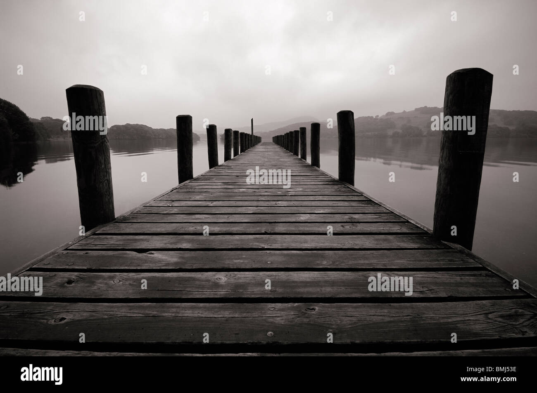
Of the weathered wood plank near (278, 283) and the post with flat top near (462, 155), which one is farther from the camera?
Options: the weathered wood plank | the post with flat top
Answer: the post with flat top
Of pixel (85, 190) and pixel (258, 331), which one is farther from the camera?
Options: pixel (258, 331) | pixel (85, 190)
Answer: pixel (85, 190)
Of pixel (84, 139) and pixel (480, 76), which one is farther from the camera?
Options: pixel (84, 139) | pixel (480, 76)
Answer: pixel (84, 139)
